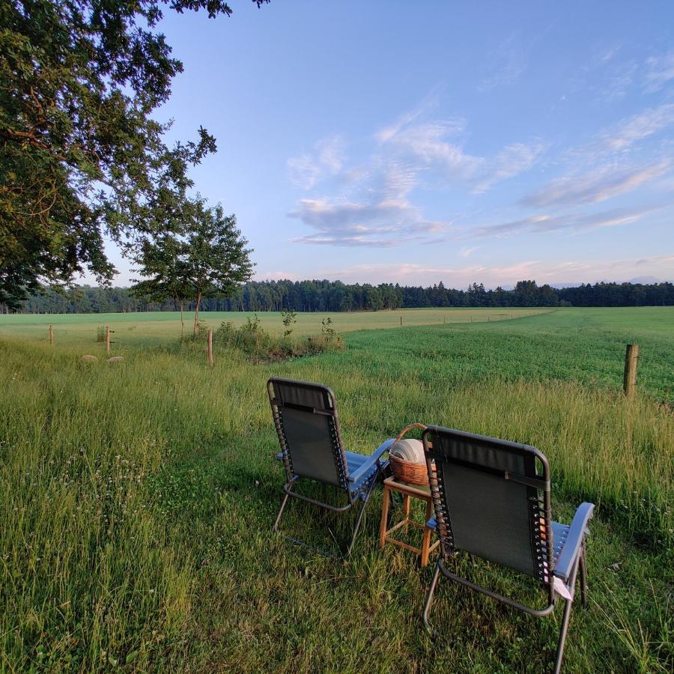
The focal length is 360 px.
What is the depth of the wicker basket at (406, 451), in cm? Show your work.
Opposite edges: (415, 423), (419, 486)
Actual size: about 41.6 cm
Size in the image = sqrt((419 - 415)^2 + (486 - 423)^2) = 63 px
Distance from the camera = focal length * actual size / size in the image = 360 * 41.6 / 63 = 237.7 cm
